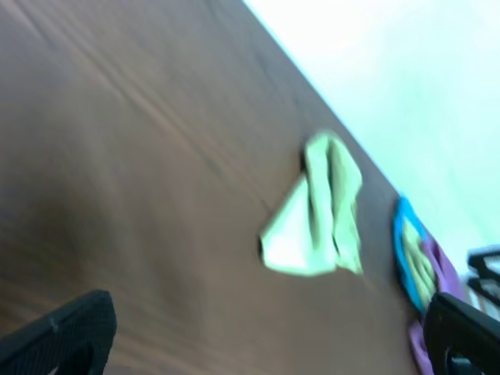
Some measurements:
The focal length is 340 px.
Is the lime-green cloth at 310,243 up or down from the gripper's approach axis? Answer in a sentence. For pointing at the lime-green cloth at 310,243, the required vertical shift in the gripper's frame is down.
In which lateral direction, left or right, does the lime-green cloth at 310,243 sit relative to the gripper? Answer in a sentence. For alignment with the lime-green cloth at 310,243, the direction of travel is right.
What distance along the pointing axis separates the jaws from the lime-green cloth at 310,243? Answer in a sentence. Along where the gripper points, the separation between its tips and the lime-green cloth at 310,243 is 27.9 centimetres.
